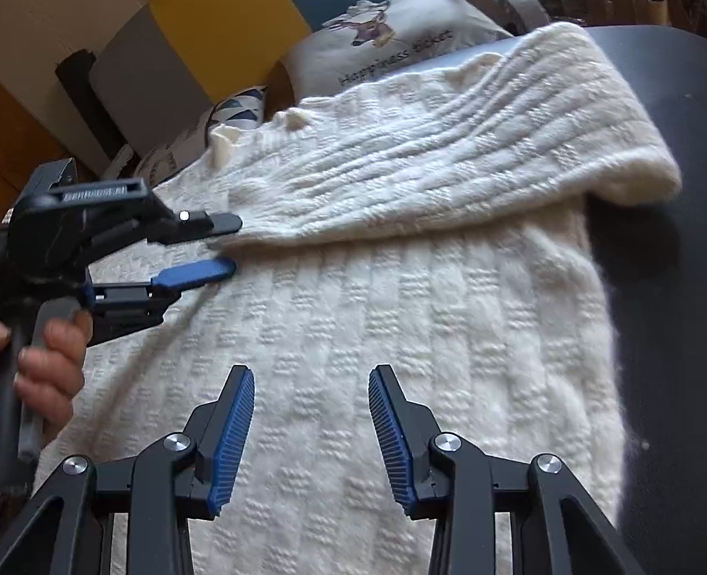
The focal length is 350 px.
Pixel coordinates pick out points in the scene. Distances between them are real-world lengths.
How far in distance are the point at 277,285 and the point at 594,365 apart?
171 mm

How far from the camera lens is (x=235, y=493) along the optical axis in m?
0.14

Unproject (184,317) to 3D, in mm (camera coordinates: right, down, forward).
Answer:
(-119, 21, 229)

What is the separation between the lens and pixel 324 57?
68.6 cm

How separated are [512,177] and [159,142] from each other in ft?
4.03

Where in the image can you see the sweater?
(372, 361)

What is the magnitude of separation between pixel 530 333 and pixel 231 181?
271 millimetres

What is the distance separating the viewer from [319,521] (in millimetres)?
118

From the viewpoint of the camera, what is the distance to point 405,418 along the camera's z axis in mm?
90

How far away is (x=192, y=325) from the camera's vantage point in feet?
0.72

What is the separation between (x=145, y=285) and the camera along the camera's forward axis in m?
0.21

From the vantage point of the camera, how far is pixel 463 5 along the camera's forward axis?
583mm

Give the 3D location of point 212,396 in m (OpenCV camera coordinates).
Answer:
(-0.076, 0.061, 0.177)

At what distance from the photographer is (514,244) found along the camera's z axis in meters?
0.15

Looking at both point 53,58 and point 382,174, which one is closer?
point 382,174

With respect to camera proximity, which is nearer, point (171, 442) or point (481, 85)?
point (171, 442)

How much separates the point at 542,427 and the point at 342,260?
13.2 cm

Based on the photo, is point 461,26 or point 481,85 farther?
point 461,26
